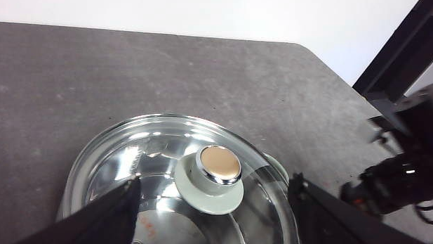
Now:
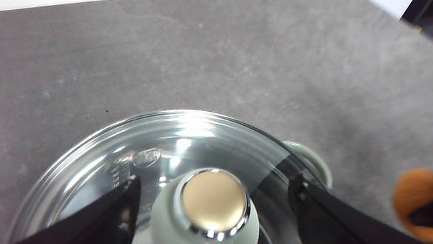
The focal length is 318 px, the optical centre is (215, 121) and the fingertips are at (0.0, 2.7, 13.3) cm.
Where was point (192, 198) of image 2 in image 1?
[207, 160]
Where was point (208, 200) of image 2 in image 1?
[216, 163]
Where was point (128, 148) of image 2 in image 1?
[144, 138]
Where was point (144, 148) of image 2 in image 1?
[156, 140]
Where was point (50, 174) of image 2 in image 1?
[85, 151]
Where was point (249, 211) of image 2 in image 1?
[240, 177]
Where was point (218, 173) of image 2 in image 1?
[223, 149]
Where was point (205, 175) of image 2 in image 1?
[215, 148]
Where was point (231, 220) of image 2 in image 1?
[229, 176]
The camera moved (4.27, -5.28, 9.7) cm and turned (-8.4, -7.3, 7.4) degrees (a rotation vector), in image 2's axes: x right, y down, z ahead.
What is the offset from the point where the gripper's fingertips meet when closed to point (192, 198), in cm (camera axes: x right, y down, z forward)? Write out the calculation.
Same point in image 1: (207, 160)
Lens distortion: small
Without the rotation = (207, 160) rotated by (8.4, 7.3, -7.4) degrees = (250, 111)
Shift in y = 111 - 198 = -87 px
Pixels from centre = 111 - 121 = -10 px
Depth = (focal length * move down - pixels from centre * move ahead) / shift = (318 * (-5.28) - (-10) * 9.7) / (-87) = (-1679.04 - (-97)) / (-87) = -1582.04 / (-87) = 18.2 cm
Right of the camera = (x - centre x) * depth / focal length = (192 - 215) * 18.2 / 318 = -1.3 cm
Down from the camera = (y - centre y) * depth / focal length = (198 - 121) * 18.2 / 318 = 4.4 cm
Offset = (right, down, depth) - fingertips = (-1.3, 4.4, 18.2) - (0.0, 2.7, 13.3) = (-1.3, 1.7, 4.9) cm
Would closing now pinch that exact spot? no
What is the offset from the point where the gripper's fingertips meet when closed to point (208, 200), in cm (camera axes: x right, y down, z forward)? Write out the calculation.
Same point in image 1: (216, 163)
Lens distortion: small
Without the rotation = (216, 163) rotated by (8.4, 7.3, -7.4) degrees = (259, 113)
Shift in y = 113 - 200 = -87 px
Pixels from centre = 113 - 121 = -8 px
Depth = (focal length * move down - pixels from centre * move ahead) / shift = (318 * (-5.28) - (-8) * 9.7) / (-87) = (-1679.04 - (-77.6)) / (-87) = -1601.44 / (-87) = 18.4 cm
Right of the camera = (x - centre x) * depth / focal length = (208 - 215) * 18.4 / 318 = -0.4 cm
Down from the camera = (y - centre y) * depth / focal length = (200 - 121) * 18.4 / 318 = 4.6 cm
Offset = (right, down, depth) - fingertips = (-0.4, 4.6, 18.4) - (0.0, 2.7, 13.3) = (-0.4, 1.9, 5.1) cm
Would closing now pinch that exact spot? no
